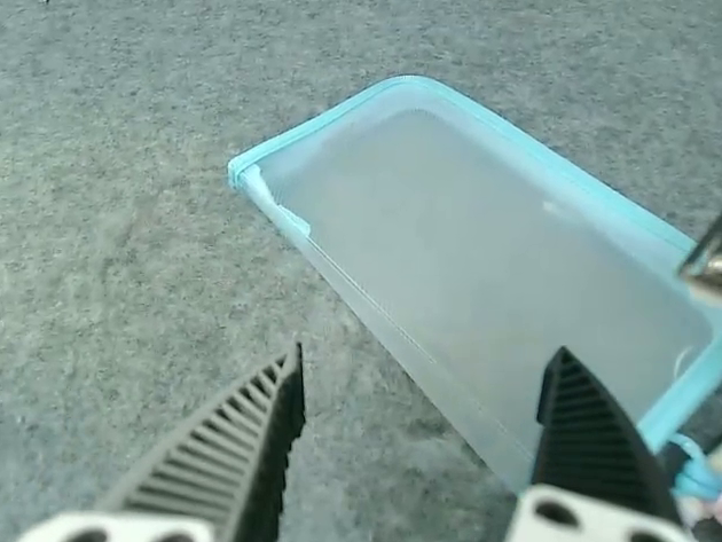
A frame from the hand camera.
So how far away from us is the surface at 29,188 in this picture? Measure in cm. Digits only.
28.8

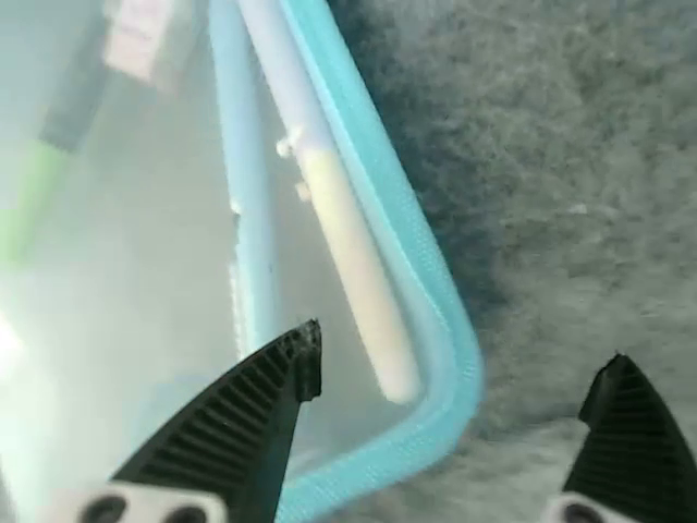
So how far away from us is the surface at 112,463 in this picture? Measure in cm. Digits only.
20.0

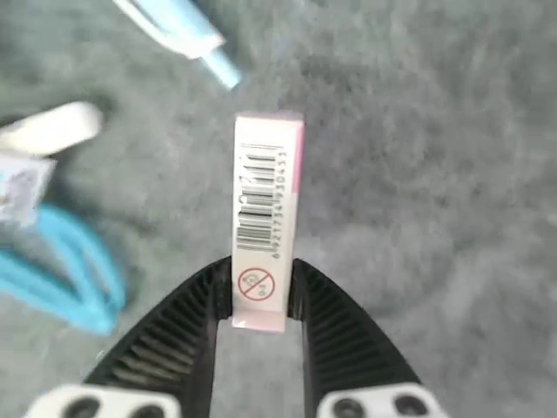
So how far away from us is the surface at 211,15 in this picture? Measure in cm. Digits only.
10.9

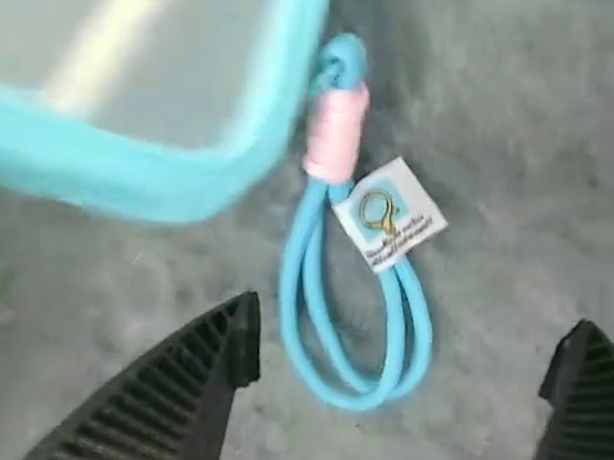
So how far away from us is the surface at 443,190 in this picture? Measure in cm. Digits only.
19.8

